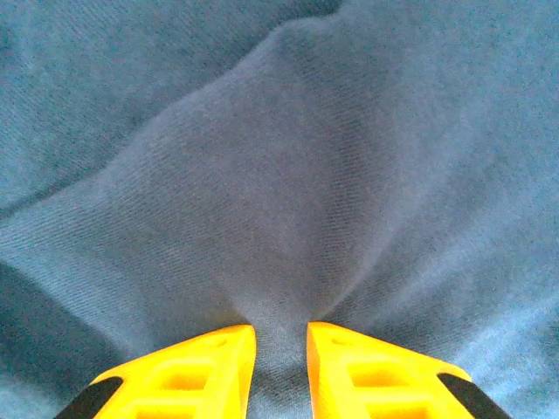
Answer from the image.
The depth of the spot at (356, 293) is 8.3 cm.
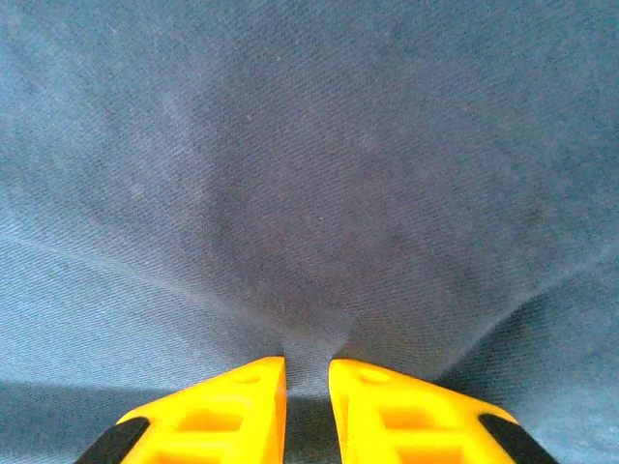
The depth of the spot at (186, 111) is 6.6 cm.
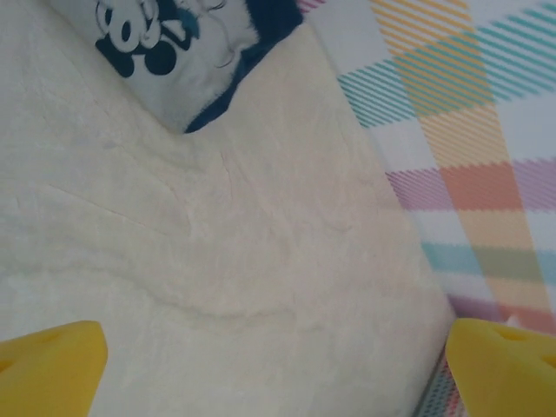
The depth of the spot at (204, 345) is 32.6 cm.
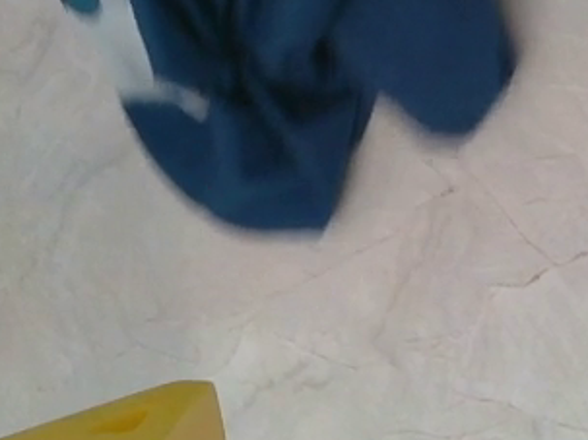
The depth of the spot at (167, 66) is 30.7 cm.
